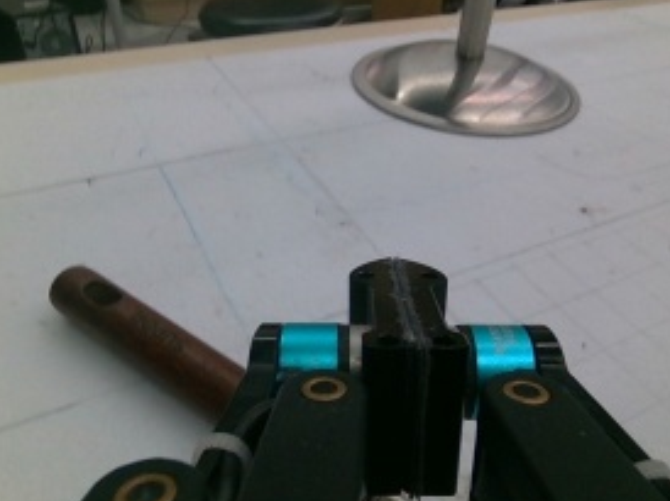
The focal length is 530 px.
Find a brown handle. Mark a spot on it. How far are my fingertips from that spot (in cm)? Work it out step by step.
Where the fingertips would meet: at (388, 316), depth: about 11.4 cm
Brown handle: at (96, 304), depth: about 16.8 cm
Ahead = object depth - fingertip depth = 16.8 - 11.4 = 5.4 cm
Right of the fingertips: about -8.8 cm
Down from the fingertips: about 0.0 cm
Distance = sqrt(ahead^2 + right^2 + down^2) = sqrt(5.4^2 + (-8.8)^2 + 0.0^2) = 10.3 cm
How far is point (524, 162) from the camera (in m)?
0.280
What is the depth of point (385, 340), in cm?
7.8
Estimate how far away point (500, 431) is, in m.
0.066
